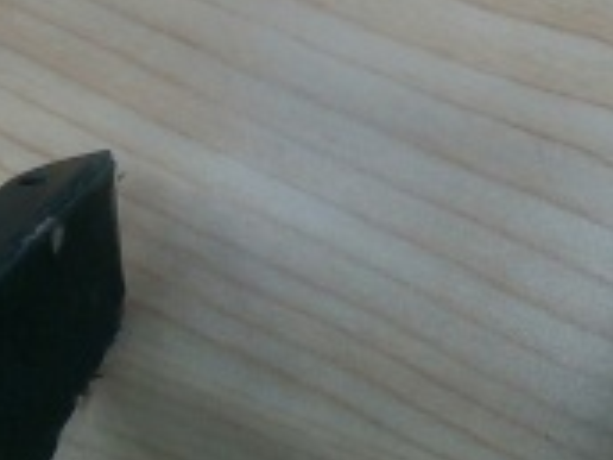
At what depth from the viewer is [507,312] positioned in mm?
121

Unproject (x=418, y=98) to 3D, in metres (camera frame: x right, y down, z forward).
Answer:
(0.020, -0.023, 0.132)

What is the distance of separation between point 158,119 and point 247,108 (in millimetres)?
16

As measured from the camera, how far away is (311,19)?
0.139m

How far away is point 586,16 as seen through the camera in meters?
0.133

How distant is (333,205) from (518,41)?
0.044 m

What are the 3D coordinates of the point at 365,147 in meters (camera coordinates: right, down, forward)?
(0.010, -0.014, 0.131)

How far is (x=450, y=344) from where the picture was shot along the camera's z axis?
0.121 meters

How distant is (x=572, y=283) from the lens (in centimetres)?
12.1

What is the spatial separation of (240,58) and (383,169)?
33 mm

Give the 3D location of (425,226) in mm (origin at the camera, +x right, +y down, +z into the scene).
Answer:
(20, -1, 126)

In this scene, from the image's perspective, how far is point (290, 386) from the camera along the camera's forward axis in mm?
122

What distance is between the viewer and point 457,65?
13.3cm

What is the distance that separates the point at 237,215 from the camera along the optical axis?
0.130 m

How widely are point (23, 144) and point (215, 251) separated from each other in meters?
0.041

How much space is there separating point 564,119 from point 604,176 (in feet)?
0.038

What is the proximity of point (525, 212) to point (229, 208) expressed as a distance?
0.049 meters

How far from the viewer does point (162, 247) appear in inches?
5.12
